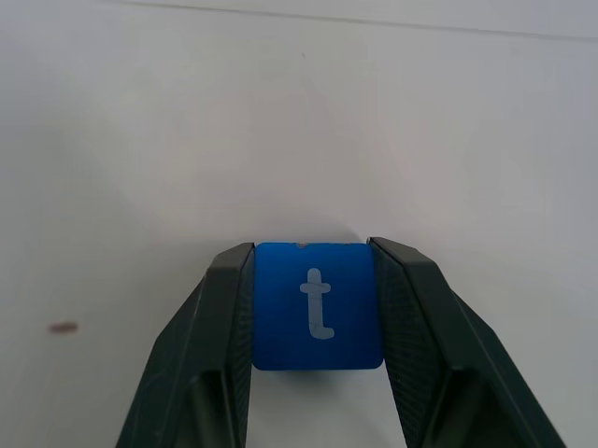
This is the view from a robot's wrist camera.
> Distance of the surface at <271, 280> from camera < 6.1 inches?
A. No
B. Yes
B. Yes
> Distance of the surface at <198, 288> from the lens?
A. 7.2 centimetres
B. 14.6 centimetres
A. 7.2 centimetres
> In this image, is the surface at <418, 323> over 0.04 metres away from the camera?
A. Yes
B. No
A. Yes
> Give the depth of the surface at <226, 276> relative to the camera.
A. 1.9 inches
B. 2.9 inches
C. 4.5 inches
B. 2.9 inches
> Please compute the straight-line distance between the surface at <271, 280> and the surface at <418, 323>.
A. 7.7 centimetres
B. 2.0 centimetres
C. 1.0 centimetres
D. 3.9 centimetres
D. 3.9 centimetres
